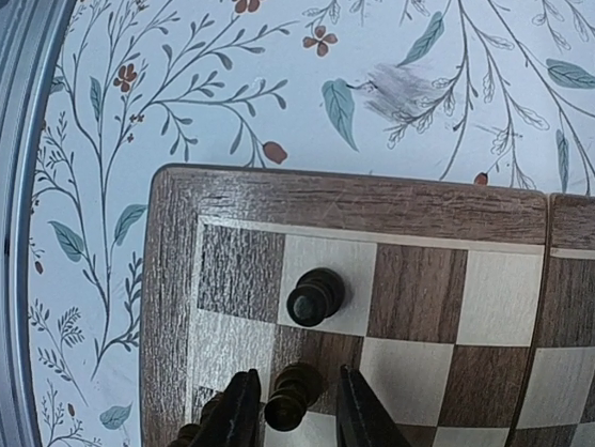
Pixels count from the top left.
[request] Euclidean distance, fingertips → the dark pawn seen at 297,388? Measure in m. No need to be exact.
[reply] 0.01 m
